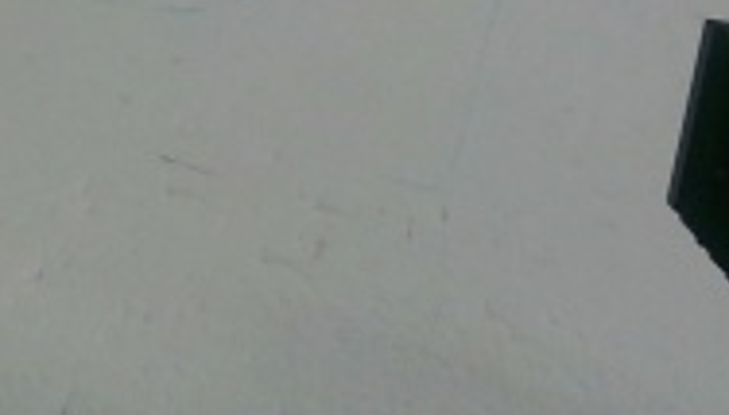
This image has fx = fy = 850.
Input: Camera-wise, point (300, 13) or point (110, 343), which is closer?
Output: point (110, 343)
Input: Camera-wise, point (242, 71) or point (242, 413), which is closer?
Output: point (242, 413)
Input: Camera-wise, point (211, 110) or point (506, 277), which is closer?
Output: point (506, 277)
Input: Depth reading at point (253, 129)?
Output: 209 millimetres
